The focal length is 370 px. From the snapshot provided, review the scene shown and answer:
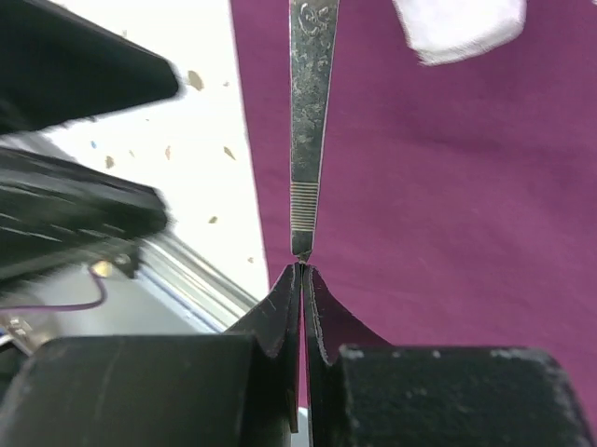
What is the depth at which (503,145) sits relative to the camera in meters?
0.19

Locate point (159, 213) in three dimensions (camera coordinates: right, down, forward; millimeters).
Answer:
(-35, -4, 87)

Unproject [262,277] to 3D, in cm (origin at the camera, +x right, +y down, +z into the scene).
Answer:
(-4.1, 4.5, 34.4)

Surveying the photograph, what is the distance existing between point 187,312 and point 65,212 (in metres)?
0.39

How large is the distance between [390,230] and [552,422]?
0.721 ft

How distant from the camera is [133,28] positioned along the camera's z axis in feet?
0.92

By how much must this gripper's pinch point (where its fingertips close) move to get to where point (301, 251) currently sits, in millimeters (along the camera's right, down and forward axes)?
(0, -9, -12)

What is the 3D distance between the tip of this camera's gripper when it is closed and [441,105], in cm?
12.0

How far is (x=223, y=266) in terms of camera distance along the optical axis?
0.37 metres

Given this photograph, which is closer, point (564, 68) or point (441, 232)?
point (564, 68)

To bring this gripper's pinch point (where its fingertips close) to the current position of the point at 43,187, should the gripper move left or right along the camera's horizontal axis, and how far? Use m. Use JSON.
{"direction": "left", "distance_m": 0.051}

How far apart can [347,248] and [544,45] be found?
0.16 m

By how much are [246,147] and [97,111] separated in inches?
6.05

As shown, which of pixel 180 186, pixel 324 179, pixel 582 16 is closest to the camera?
pixel 582 16

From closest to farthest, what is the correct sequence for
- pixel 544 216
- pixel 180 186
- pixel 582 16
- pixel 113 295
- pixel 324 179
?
pixel 582 16, pixel 544 216, pixel 324 179, pixel 180 186, pixel 113 295

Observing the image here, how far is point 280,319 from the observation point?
0.09 meters

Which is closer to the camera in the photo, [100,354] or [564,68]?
[100,354]

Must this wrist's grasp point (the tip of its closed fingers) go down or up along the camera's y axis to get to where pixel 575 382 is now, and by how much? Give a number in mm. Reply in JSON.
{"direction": "down", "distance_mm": 79}

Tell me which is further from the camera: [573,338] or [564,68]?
[573,338]

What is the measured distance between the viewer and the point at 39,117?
0.419 ft

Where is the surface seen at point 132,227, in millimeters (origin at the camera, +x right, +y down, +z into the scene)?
(-41, 0, 87)

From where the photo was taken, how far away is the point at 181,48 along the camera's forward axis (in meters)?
0.27

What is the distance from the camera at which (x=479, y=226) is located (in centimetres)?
21.3

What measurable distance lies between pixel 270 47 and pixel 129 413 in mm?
233

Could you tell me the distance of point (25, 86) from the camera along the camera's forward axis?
0.389 ft

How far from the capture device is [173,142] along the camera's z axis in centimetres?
31.8

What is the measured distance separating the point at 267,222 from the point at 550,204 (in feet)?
0.63
